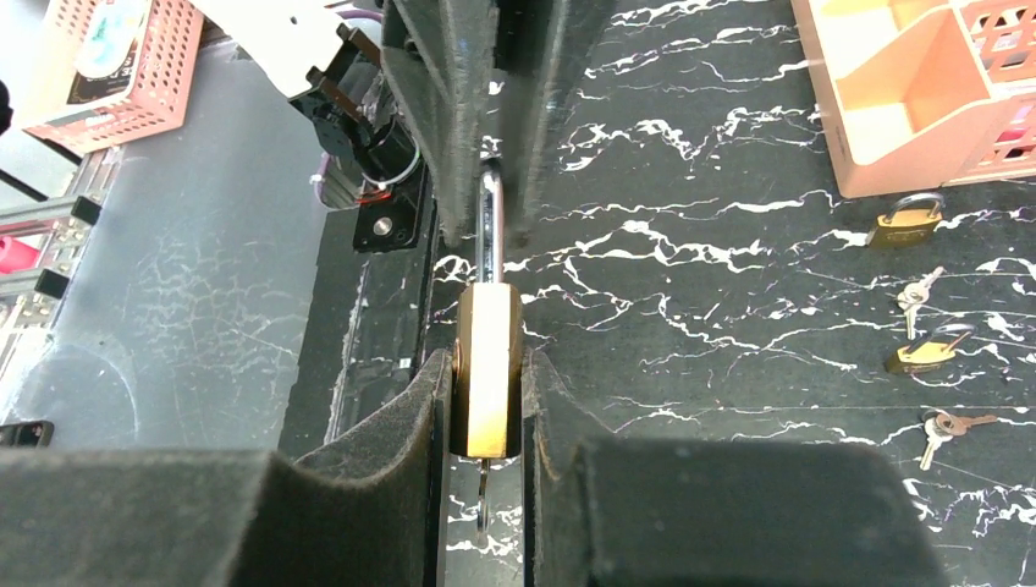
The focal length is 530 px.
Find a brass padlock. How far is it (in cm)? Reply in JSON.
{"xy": [486, 354], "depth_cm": 12.3}
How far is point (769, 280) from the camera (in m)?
0.395
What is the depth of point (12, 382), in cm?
61.3
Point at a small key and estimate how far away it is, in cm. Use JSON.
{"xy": [937, 437], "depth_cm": 32.4}
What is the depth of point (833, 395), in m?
0.352
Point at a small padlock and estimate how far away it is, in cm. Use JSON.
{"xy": [904, 226], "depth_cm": 35.4}
